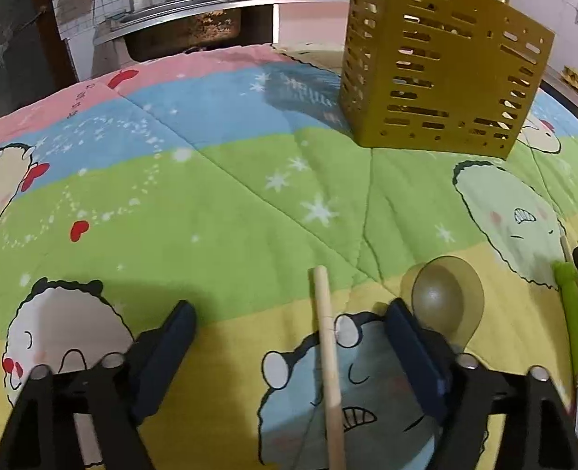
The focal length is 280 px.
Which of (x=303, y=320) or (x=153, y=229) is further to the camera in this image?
(x=153, y=229)

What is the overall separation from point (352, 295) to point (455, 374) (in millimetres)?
61

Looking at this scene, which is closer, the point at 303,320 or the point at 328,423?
the point at 328,423

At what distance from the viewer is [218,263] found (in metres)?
0.129

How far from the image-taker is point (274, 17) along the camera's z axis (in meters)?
0.795

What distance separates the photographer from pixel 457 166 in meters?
0.175

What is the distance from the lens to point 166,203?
0.149 metres

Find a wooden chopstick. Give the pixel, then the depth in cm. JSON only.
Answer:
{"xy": [331, 379], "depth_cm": 9.8}

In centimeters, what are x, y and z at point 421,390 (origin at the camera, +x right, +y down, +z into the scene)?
(4.2, 4.9, 7.3)

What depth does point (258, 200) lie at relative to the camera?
151 mm

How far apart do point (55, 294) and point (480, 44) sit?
0.291m

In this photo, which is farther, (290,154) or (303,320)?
(290,154)

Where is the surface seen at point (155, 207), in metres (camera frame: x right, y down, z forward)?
(-0.075, -0.015, 0.146)

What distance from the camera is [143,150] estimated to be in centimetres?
17.5

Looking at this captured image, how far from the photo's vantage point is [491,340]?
10.4cm

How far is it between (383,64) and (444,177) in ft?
0.271

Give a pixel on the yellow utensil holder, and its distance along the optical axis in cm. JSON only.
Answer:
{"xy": [441, 70], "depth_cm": 14.0}

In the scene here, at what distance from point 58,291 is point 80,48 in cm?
143.7

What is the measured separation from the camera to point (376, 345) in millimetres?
108
